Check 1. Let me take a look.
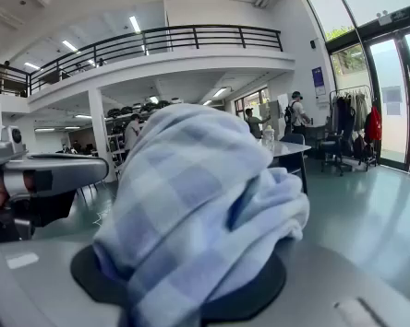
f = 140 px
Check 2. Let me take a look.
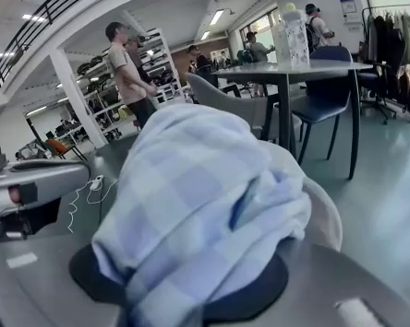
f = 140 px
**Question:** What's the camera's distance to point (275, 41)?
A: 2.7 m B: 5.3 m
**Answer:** A: 2.7 m

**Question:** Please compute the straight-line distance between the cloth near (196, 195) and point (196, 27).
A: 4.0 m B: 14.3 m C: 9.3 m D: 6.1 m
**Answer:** D: 6.1 m

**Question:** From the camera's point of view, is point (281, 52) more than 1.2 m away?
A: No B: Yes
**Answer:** B: Yes

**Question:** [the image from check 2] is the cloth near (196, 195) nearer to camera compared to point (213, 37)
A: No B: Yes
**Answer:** B: Yes

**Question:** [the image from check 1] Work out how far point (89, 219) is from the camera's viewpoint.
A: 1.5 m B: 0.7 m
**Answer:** A: 1.5 m

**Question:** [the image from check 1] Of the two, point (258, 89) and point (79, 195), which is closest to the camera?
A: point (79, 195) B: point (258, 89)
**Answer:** A: point (79, 195)

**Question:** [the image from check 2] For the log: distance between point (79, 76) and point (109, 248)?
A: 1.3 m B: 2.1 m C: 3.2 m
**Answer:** C: 3.2 m

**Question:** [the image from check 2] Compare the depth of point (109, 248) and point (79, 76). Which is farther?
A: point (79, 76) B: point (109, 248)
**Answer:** A: point (79, 76)

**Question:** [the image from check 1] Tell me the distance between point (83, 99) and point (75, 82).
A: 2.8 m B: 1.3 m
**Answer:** B: 1.3 m

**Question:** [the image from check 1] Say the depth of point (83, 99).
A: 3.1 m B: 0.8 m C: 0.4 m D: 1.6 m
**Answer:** A: 3.1 m

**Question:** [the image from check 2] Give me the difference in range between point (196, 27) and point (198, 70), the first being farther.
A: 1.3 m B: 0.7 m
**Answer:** A: 1.3 m

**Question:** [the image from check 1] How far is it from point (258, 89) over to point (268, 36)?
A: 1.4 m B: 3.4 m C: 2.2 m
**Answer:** C: 2.2 m

